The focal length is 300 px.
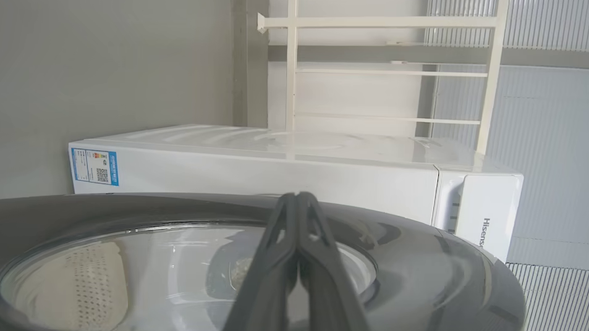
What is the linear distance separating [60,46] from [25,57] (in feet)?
0.21

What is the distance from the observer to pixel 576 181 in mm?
1074

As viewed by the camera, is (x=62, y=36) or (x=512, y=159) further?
(x=512, y=159)

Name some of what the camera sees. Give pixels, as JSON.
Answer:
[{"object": "glossy washing machine door", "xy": [455, 301]}]

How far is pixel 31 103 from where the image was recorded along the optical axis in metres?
0.51

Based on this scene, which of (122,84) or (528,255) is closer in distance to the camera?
(122,84)

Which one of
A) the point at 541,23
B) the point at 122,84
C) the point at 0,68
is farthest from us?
the point at 541,23

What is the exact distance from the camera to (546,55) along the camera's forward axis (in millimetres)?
981

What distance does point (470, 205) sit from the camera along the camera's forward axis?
414mm

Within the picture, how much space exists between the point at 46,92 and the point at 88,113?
0.287 feet

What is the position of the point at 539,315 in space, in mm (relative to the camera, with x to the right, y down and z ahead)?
(1025, 633, 1247)

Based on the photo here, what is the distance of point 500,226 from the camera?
0.41m

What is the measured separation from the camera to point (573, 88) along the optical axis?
39.02 inches

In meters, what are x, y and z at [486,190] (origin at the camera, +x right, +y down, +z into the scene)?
(0.258, 0.034, 0.403)

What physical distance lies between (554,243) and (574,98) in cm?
56.7

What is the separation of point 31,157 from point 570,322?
186.8 centimetres

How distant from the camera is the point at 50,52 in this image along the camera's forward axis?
52.6 cm

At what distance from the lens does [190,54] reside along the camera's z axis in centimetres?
87.1
